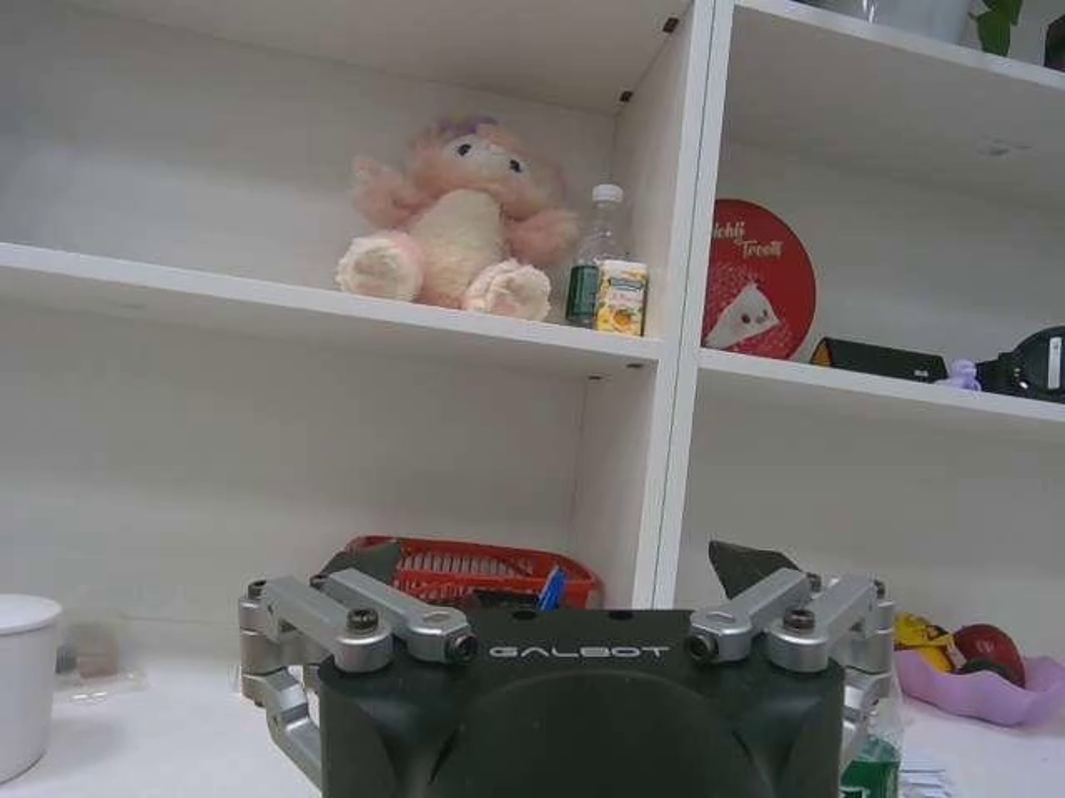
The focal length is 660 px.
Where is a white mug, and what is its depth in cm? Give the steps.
Pixel: (27, 615)
Edges: (30, 597), (30, 765)
Size in the image = 765 − 597 = 168 px
True size ≈ 10.2 cm
Distance from the camera = focal length × true size / size in the image = 660 × 10.2 / 168 = 40.1 cm
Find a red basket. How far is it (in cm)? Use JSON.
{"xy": [441, 581], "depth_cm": 58.6}
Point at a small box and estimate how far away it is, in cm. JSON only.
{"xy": [849, 356], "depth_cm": 77.5}
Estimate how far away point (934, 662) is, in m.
0.75
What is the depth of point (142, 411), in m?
0.72
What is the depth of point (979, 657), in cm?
73.4
